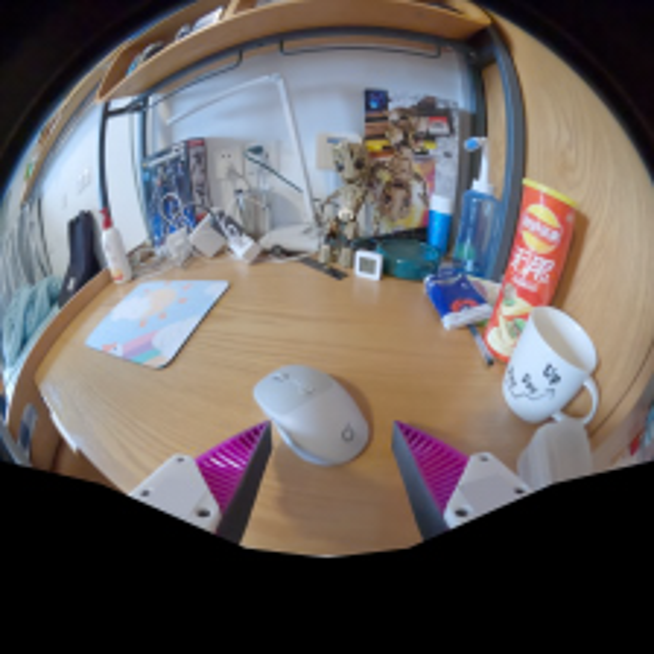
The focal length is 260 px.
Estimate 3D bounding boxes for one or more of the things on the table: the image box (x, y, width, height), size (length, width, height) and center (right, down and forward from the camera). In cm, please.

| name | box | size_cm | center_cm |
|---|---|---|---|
| white computer mouse | [254, 365, 114, 102] | [9.2, 6.2, 3.6] | [-1.2, 7.2, 19.9] |

